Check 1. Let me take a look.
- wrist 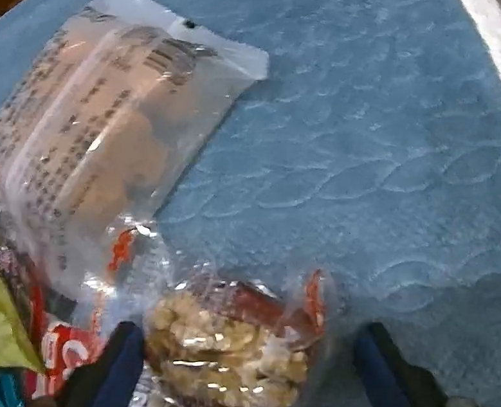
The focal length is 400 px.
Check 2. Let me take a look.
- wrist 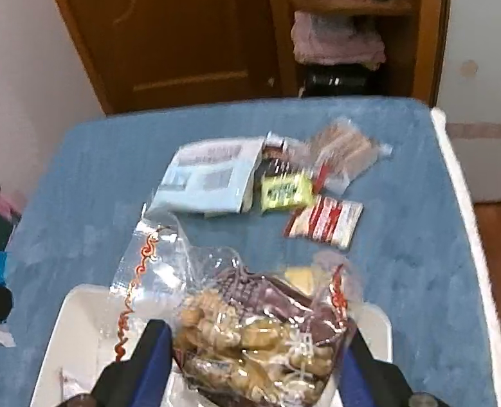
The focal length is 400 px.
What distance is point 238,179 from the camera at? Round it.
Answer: The depth is 0.48 m.
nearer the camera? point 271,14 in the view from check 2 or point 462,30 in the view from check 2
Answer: Point 462,30 in the view from check 2 is the nearer one.
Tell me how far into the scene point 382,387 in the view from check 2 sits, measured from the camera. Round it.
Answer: About 0.08 m.
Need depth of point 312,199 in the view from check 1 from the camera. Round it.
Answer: Roughly 0.13 m.
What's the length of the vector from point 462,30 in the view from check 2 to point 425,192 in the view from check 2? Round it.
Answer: approx 0.57 m
